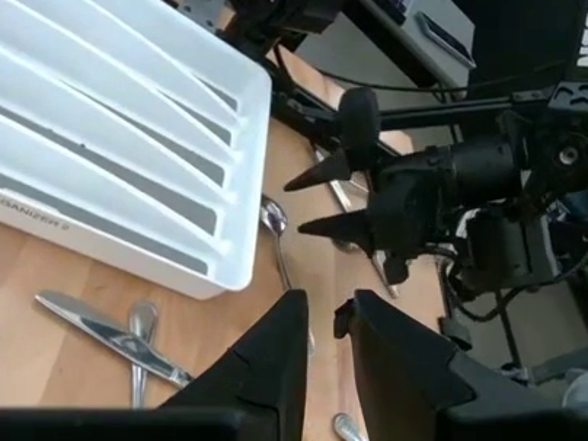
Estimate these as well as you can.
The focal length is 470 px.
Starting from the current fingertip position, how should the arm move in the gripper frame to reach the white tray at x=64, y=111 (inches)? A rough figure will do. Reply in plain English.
Head 7 inches left, 1 inch up and 11 inches forward.
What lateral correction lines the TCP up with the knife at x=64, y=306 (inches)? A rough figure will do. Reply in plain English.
Something like 6 inches left.
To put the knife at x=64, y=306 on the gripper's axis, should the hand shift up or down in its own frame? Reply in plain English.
For pointing at the knife at x=64, y=306, the required vertical shift in the gripper's frame is down.
